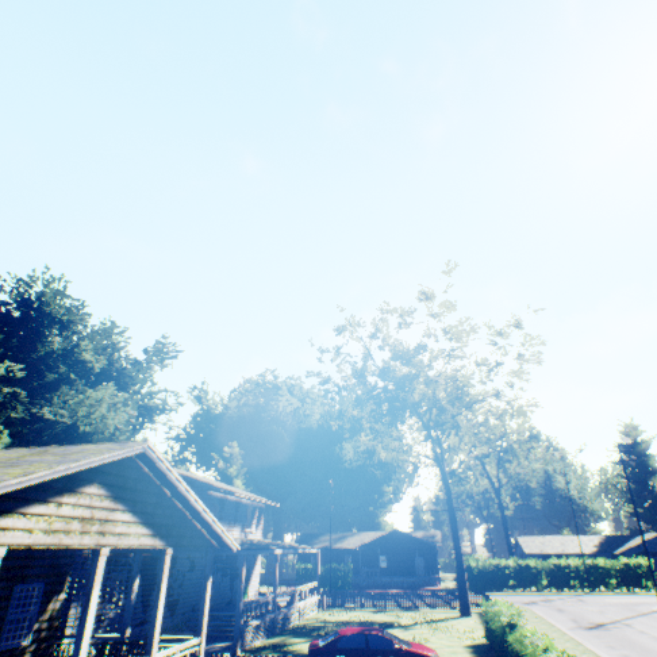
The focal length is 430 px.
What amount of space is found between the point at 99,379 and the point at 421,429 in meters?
43.7

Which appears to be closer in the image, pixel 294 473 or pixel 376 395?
pixel 376 395

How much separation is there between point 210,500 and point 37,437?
73.5 feet

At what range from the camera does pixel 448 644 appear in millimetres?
20370

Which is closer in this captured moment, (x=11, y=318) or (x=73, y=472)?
(x=73, y=472)

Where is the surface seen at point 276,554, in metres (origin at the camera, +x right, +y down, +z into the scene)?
(-3.06, 13.75, 25.47)

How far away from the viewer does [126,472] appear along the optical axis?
33.5ft

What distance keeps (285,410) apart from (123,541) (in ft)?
230

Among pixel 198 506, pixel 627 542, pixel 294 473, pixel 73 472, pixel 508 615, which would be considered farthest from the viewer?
pixel 294 473

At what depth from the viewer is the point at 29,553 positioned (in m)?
13.0

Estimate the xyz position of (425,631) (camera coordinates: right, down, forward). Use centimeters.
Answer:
(557, 1745, 2349)

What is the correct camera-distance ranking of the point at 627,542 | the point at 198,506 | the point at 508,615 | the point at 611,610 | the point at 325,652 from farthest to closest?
the point at 627,542 > the point at 611,610 > the point at 508,615 > the point at 325,652 > the point at 198,506

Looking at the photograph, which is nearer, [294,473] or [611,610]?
[611,610]

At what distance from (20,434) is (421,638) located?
117 ft

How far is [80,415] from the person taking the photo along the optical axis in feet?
121

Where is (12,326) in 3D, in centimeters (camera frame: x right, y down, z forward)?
(-3056, 8, 4388)

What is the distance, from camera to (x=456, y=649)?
63.1 ft

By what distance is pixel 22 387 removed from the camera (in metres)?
38.1

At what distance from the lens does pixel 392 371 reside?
104 ft

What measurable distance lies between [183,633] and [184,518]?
53.0 ft

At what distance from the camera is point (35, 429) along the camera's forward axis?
3892cm

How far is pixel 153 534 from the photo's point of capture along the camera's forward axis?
35.6 feet

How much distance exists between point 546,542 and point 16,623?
65106 millimetres
